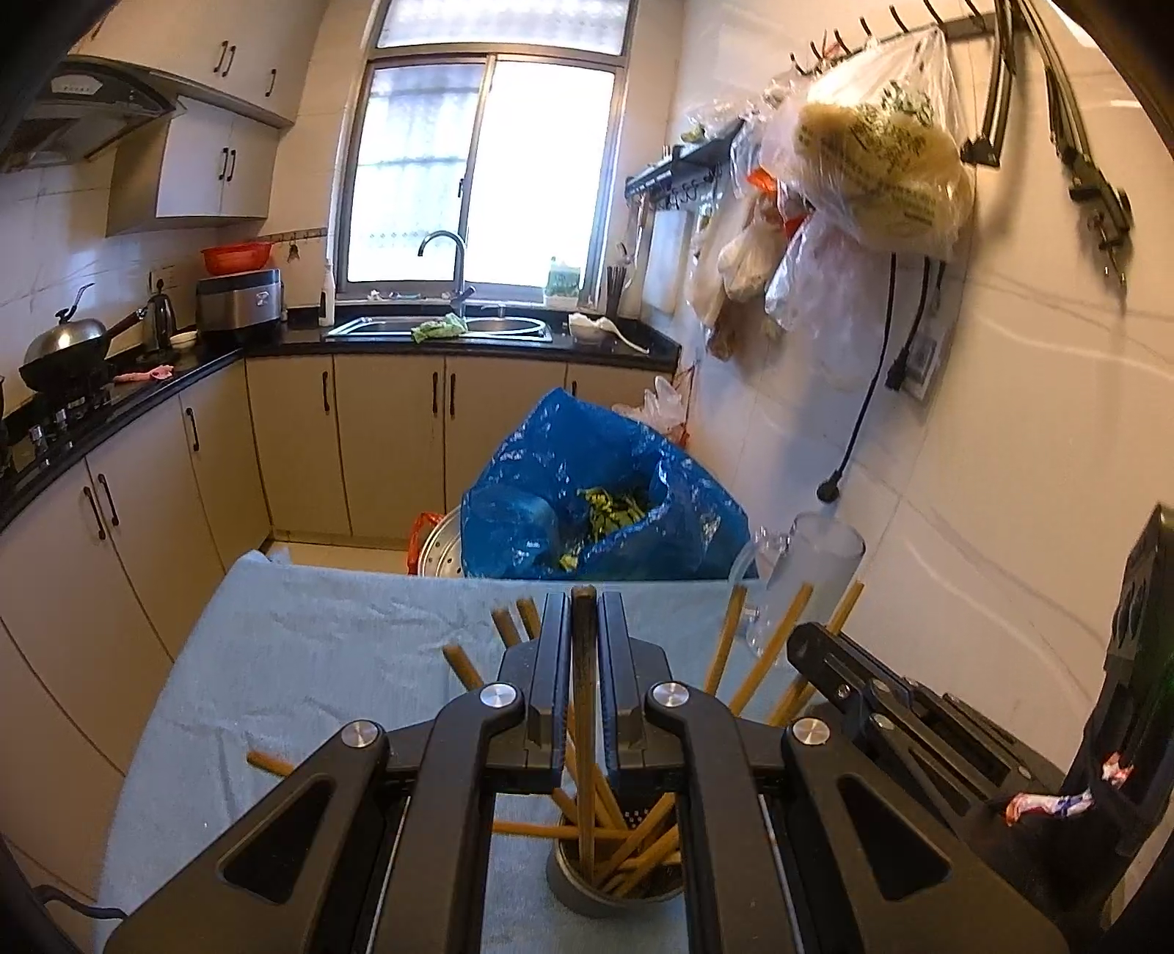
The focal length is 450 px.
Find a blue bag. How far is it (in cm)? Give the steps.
Location: (523, 511)
Opposite edges: (475, 482), (721, 487)
Size in the image = √((721 − 475)² + (487 − 482)²) = 246 px
True size ≈ 40.8 cm
Depth = focal length × true size / size in the image = 450 × 40.8 / 246 = 74.6 cm
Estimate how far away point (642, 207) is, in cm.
142.2
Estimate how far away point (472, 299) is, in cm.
172.5
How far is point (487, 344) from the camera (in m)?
1.266
